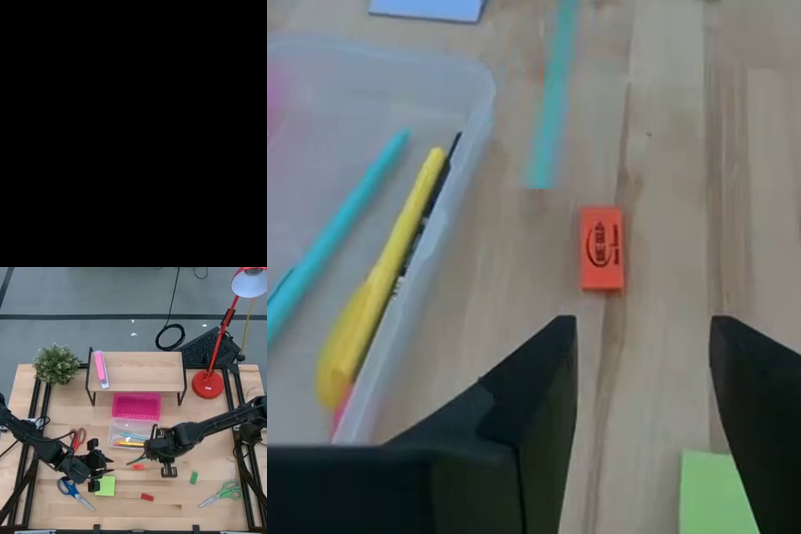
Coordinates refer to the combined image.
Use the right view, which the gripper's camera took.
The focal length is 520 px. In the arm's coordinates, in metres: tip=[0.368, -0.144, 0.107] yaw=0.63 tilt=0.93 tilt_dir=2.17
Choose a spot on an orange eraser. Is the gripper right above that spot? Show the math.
Orange eraser: pixel (598, 250)
Where the gripper would land: (614, 455)
Error right in the picture ~ -0.006 m
Error up in the picture ~ 0.090 m
Picture right, in the arm's axes = (cos(yaw), sin(yaw)) = (cos(0.63), sin(0.63)) = (0.808, 0.589)
Picture up, in the arm's axes = (-sin(yaw), cos(yaw)) = (-0.589, 0.808)
Move = error right * picture right + error up * picture up = -0.006 * (0.808, 0.589) + 0.090 * (-0.589, 0.808) = (-0.058, 0.069) m
Target = tip + move = (0.368, -0.144) + (-0.058, 0.069) = (0.310, -0.075) m
Distance to move = sqrt((-0.058)**2 + 0.069**2) = 0.090 m
Lined up (within 0.02 m)? 0.090 >= 0.02, so no
